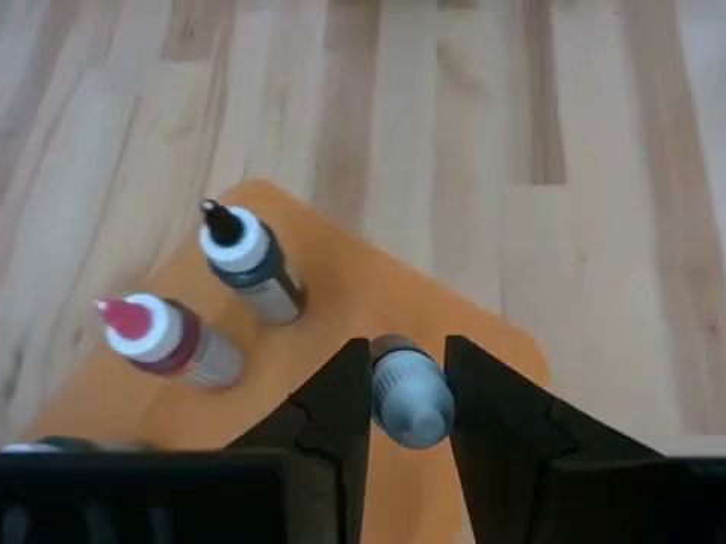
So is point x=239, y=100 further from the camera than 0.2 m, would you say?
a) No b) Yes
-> b
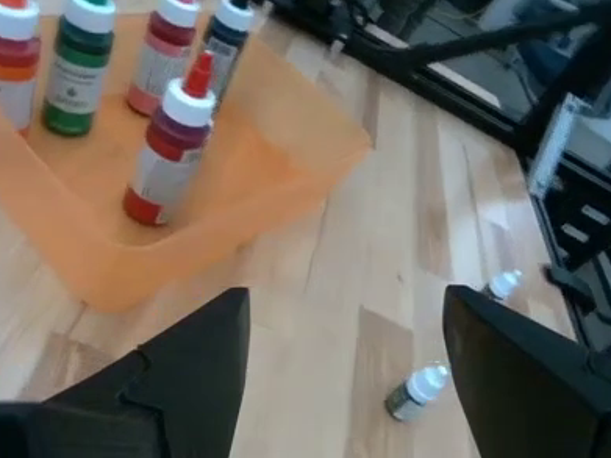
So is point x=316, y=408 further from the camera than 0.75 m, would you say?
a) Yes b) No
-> b
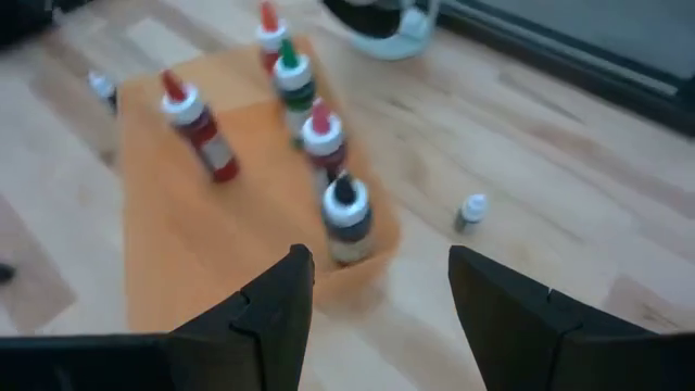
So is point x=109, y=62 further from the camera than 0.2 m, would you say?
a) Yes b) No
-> a
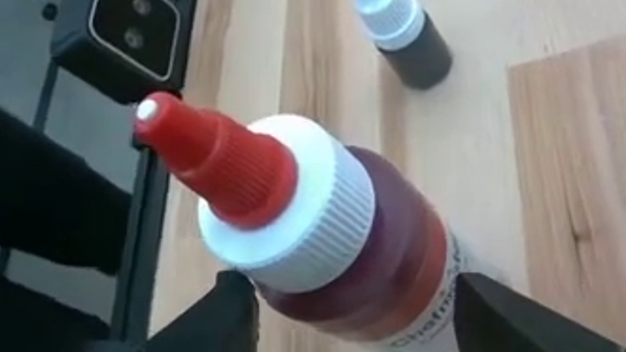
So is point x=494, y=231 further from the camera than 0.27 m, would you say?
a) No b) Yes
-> a
